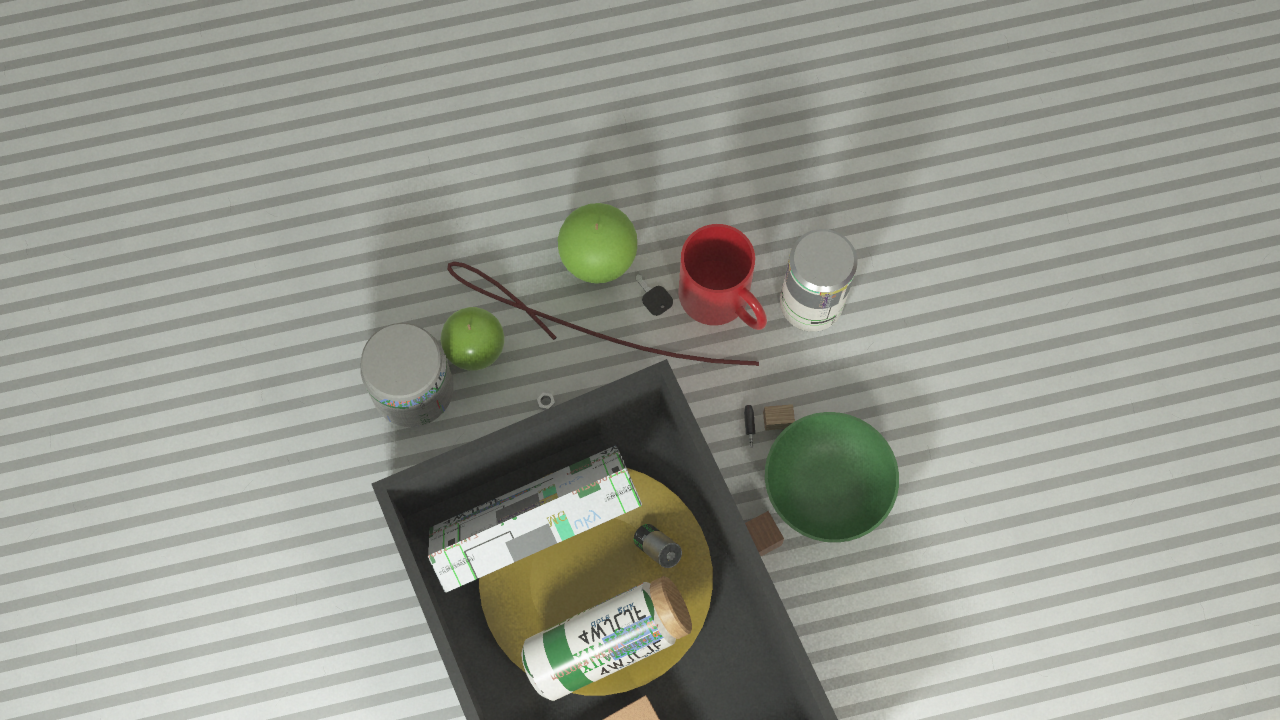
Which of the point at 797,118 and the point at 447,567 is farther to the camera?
the point at 797,118

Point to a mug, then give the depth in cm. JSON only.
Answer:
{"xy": [719, 269], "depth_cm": 170.6}

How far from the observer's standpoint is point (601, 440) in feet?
5.405

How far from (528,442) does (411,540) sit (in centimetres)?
15.2

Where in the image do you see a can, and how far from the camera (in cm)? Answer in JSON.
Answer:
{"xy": [817, 280], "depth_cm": 157.5}

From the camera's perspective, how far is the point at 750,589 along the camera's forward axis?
155.7 cm

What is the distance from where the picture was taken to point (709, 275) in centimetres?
170.3

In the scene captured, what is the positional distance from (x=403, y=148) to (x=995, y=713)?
2.758ft

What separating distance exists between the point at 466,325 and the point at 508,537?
0.239m

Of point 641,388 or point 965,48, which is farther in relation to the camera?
point 965,48

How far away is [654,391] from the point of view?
1.593 m

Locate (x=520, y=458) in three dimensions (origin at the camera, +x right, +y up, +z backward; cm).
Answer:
(-11.7, -9.7, -160.6)

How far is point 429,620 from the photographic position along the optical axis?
147.2cm

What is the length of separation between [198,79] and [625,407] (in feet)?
2.004

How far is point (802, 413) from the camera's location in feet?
5.446

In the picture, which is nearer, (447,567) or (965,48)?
(447,567)

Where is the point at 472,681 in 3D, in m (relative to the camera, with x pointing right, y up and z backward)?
(-0.161, -0.309, -1.571)

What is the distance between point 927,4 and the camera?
5.941 ft

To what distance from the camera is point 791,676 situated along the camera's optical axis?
1530mm
